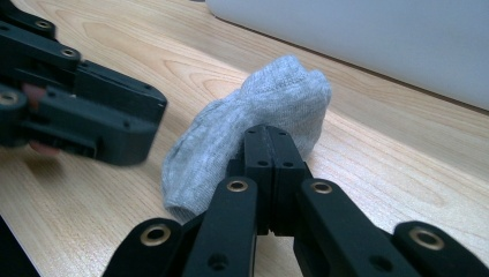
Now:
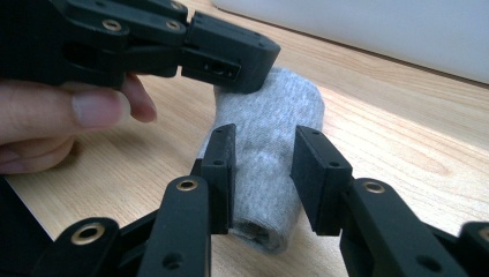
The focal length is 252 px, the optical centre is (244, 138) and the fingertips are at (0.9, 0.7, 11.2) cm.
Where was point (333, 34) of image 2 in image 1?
[332, 50]
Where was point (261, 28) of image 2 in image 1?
[259, 40]
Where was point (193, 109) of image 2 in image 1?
[185, 123]
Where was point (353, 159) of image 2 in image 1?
[346, 185]
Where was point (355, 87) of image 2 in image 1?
[352, 107]
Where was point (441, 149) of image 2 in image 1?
[437, 178]
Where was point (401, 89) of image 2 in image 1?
[399, 111]
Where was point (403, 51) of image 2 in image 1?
[401, 72]
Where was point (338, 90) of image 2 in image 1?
[334, 110]
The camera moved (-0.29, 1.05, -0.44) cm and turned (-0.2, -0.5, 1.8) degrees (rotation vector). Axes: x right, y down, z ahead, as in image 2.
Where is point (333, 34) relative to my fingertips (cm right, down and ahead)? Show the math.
Same point in image 1: (332, 50)
Lens distortion: small
With the camera's turn undone = (332, 50) rotated by (0.2, 0.5, -1.8) degrees = (332, 46)
Parallax in y = 46 − 34 = 12 px
Pixels from centre = 46 − 138 = -92 px
Depth = (focal length × move down − pixels from centre × move ahead) ÷ parallax = (252 × 1.05 − (-92) × (-0.44)) ÷ 12 = (264.6 − 40.48) ÷ 12 = 224.12 ÷ 12 = 18.7 cm
Right of the camera = (x − centre x) × depth ÷ focal length = (333 − 244) × 18.7 ÷ 252 = 6.6 cm
Down from the camera = (y − centre y) × depth ÷ focal length = (34 − 138) × 18.7 ÷ 252 = -7.7 cm
From the fingertips = (right, down, depth) − fingertips = (6.6, -7.7, 18.7) − (0.9, 0.7, 11.2) = (5.7, -8.4, 7.5) cm
Between the fingers? no
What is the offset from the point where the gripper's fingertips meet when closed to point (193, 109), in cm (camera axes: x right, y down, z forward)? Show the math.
Same point in image 1: (185, 123)
Lens distortion: small
With the camera's turn undone = (185, 123) rotated by (0.2, 0.5, -1.8) degrees = (187, 124)
Parallax in y = 124 − 109 = 15 px
Pixels from centre = 124 − 138 = -14 px
Depth = (focal length × move down − pixels from centre × move ahead) ÷ parallax = (252 × 1.05 − (-14) × (-0.44)) ÷ 15 = (264.6 − 6.16) ÷ 15 = 258.44 ÷ 15 = 17.2 cm
Right of the camera = (x − centre x) × depth ÷ focal length = (193 − 244) × 17.2 ÷ 252 = -3.5 cm
Down from the camera = (y − centre y) × depth ÷ focal length = (109 − 138) × 17.2 ÷ 252 = -2.0 cm
From the fingertips = (right, down, depth) − fingertips = (-3.5, -2.0, 17.2) − (0.9, 0.7, 11.2) = (-4.4, -2.7, 6.0) cm
Between the fingers? no
